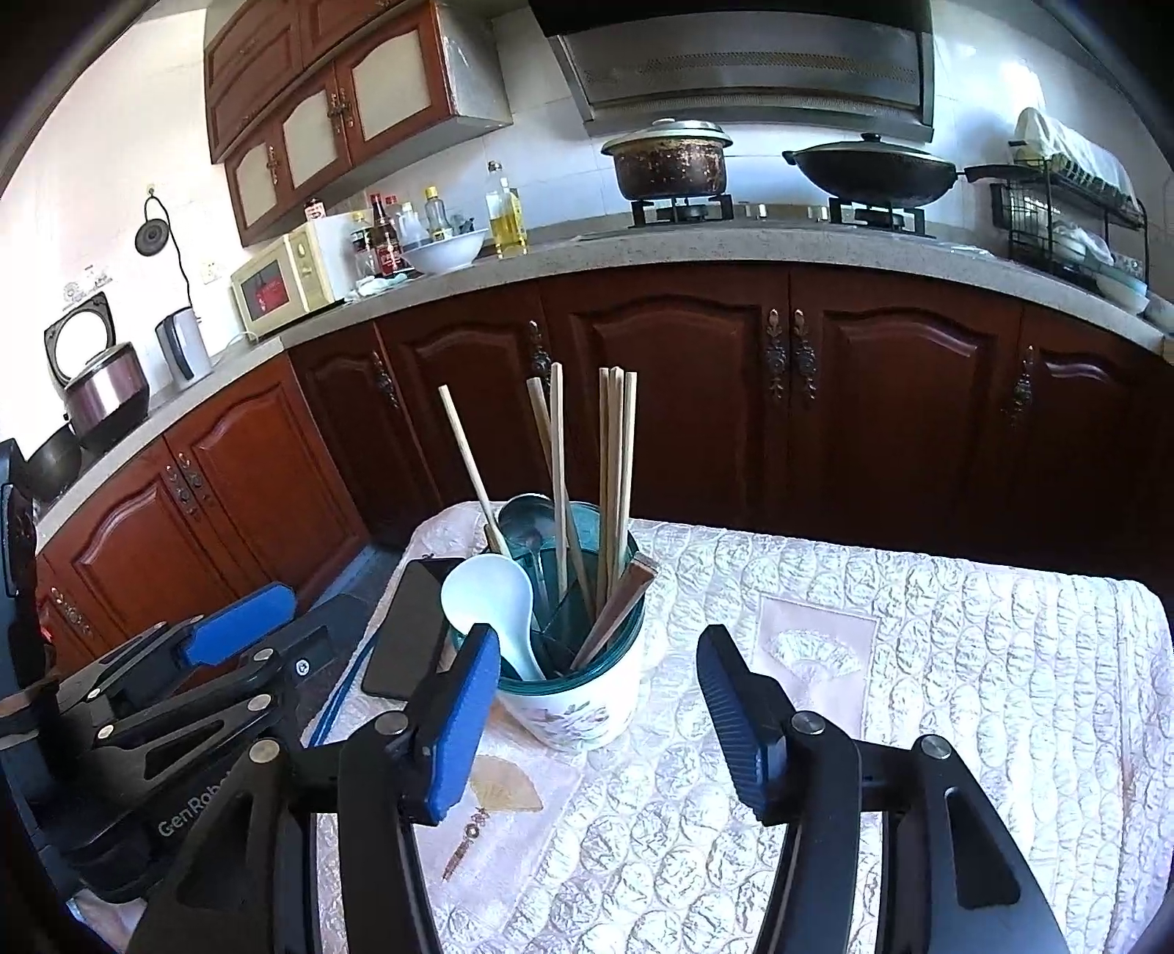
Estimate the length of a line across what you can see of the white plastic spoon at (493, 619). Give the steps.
Physical span: about 5.0 cm
Opposite edges: (452, 626), (533, 614)
Apparent span = sqrt((533 - 452)^2 + (626 - 614)^2) = 82 px
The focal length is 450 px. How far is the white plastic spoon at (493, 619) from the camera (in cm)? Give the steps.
Distance = focal length * physical span / apparent span = 450 * 5.0 / 82 = 27.4 cm
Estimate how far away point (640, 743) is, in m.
0.30
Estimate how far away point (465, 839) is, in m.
0.25
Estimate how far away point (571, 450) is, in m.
0.88
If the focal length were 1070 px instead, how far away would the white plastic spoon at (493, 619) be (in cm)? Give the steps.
Distance = focal length * physical span / apparent span = 1070 * 5.0 / 82 = 65.2 cm
